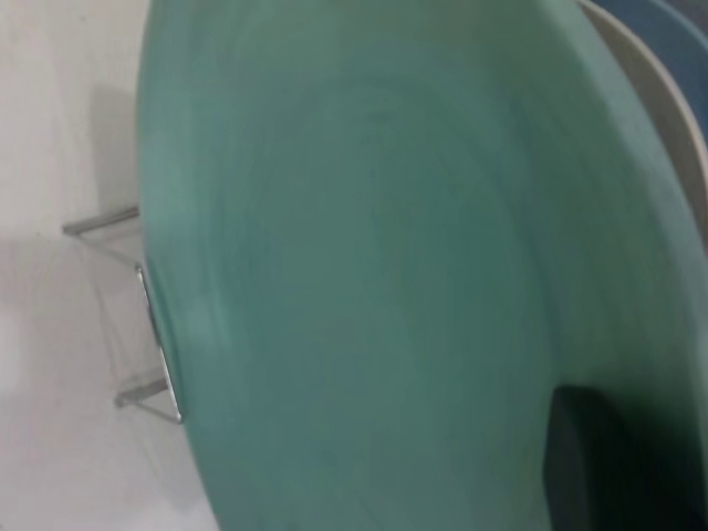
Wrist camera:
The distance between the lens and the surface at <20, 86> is 30.5 centimetres.
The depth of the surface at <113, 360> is 32.8 centimetres.
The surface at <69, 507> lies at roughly 32.0 centimetres from the camera.
